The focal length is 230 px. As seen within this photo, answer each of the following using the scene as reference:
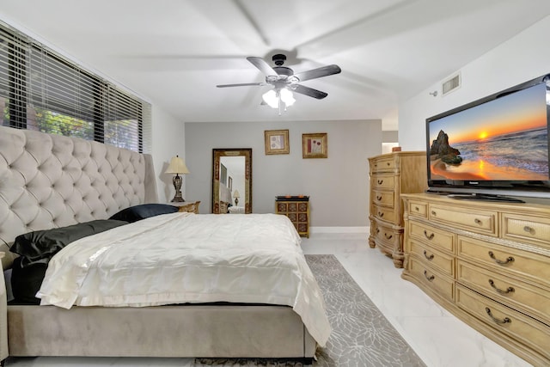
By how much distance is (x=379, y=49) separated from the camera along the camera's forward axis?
2154mm

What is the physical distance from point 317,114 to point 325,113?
0.16m

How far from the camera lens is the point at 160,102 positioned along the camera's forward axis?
3.59 metres

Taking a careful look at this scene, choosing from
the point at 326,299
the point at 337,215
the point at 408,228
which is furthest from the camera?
the point at 337,215

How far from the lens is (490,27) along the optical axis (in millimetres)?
1862

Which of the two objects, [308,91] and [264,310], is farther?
[308,91]

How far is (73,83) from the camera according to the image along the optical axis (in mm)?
2260

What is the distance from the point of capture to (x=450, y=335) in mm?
1641

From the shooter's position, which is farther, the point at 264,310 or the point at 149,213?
the point at 149,213

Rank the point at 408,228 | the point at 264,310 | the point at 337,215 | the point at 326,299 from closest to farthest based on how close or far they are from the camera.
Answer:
the point at 264,310
the point at 326,299
the point at 408,228
the point at 337,215

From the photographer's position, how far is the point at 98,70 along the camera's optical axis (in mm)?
2518

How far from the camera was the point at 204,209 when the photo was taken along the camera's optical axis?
487 cm

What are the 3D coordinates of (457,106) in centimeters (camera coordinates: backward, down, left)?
(-262, -87, -206)

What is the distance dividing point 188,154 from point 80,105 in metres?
2.54

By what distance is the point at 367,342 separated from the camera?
5.17 ft

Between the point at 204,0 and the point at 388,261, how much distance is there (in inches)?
134

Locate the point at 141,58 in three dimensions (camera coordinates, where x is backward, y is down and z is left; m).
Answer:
(-2.29, -1.23, 1.32)

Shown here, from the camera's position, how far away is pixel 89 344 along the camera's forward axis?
1351mm

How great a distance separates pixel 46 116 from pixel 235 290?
2.18m

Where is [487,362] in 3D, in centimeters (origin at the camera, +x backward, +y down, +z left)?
(-140, 108, -128)

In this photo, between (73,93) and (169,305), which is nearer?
(169,305)

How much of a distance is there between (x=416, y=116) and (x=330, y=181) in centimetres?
192

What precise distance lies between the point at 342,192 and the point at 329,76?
8.57ft
